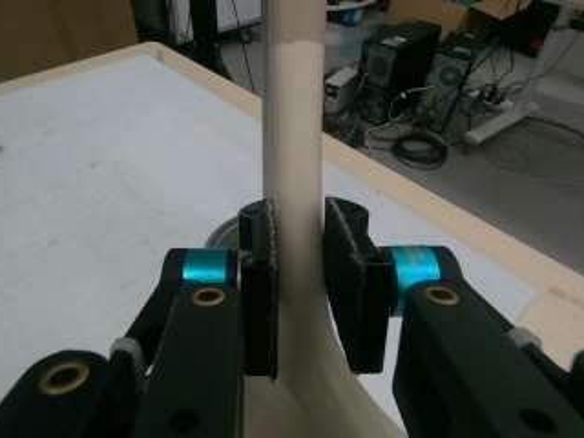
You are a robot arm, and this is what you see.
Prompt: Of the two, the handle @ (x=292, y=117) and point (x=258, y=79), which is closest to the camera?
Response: the handle @ (x=292, y=117)

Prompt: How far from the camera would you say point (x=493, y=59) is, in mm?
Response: 2435 mm

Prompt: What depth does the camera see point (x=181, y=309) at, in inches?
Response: 2.5 in

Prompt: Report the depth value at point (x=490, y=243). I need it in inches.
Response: 18.7 in

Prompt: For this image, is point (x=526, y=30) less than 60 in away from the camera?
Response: no

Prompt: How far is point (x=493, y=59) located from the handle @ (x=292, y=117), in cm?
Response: 277.0 cm

